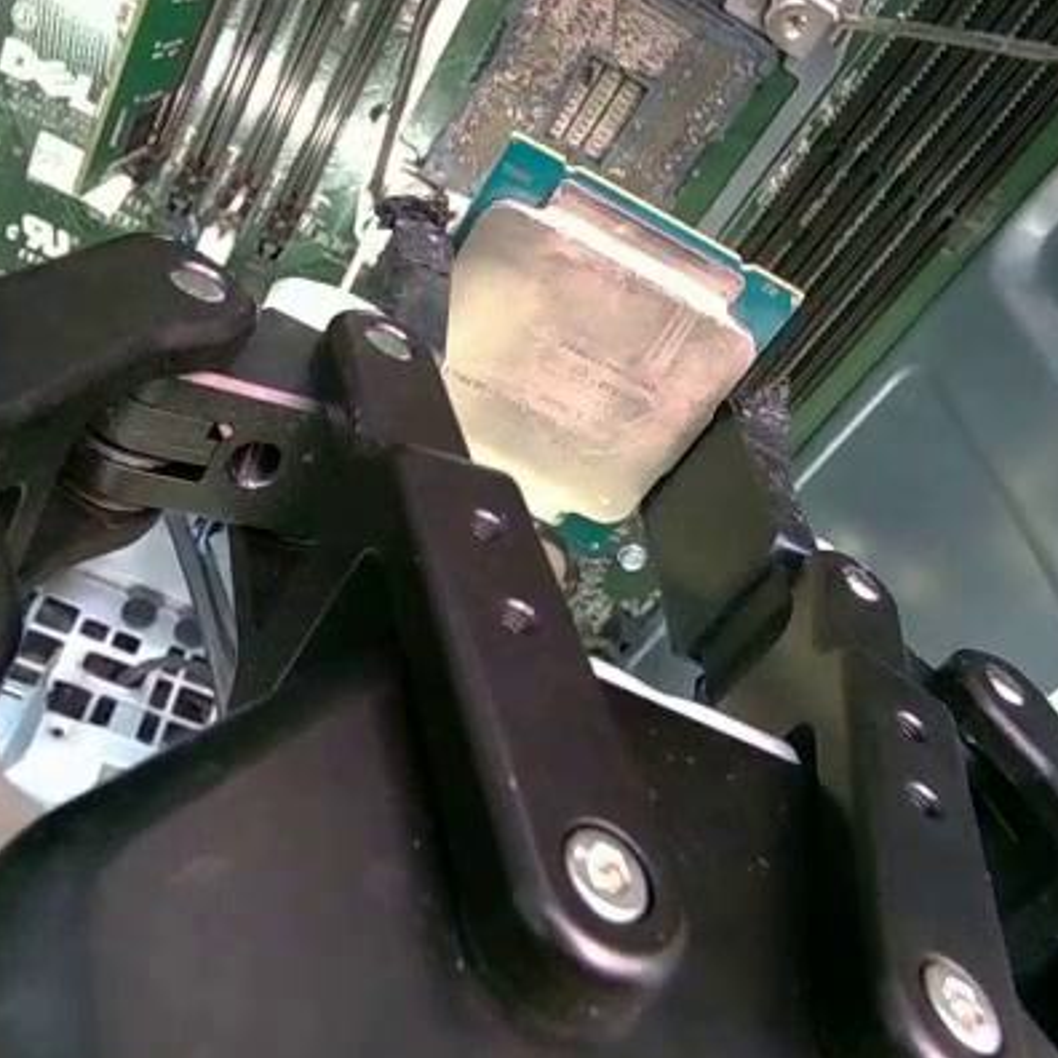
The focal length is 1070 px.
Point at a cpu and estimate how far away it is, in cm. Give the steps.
Location: (599, 351)
Edges: (450, 274), (703, 424)
Apparent span = √((703 − 450)² + (424 − 274)²) = 294 px
True span ≈ 4.1 cm
Depth = focal length × true span / apparent span = 1070 × 4.1 / 294 = 14.9 cm
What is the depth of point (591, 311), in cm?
14.0
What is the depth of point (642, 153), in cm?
22.2
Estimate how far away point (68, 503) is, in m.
0.099
